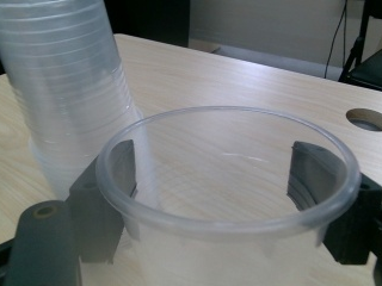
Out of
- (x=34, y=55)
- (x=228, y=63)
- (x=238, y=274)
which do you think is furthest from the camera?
(x=228, y=63)

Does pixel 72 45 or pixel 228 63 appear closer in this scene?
pixel 72 45

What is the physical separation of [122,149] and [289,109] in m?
0.292

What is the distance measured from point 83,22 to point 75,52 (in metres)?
0.014

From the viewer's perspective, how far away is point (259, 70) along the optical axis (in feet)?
1.416

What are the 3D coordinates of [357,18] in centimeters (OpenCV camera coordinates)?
(77.4, -58.0, 119.9)

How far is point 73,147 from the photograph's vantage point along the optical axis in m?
0.135

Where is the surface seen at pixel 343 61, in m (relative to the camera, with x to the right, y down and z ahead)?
(0.775, -0.416, 1.316)

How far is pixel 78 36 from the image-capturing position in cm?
11.6

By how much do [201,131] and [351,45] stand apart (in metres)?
1.457

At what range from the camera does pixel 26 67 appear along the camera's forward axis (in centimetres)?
11.6

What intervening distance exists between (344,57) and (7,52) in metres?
1.511

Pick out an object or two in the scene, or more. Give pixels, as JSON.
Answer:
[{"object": "single clear cup", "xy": [223, 197]}]

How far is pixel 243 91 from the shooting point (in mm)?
379

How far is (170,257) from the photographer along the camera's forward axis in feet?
0.216

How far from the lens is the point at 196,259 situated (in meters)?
0.062

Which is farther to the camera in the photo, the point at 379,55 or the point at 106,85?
the point at 379,55

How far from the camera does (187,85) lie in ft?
1.314
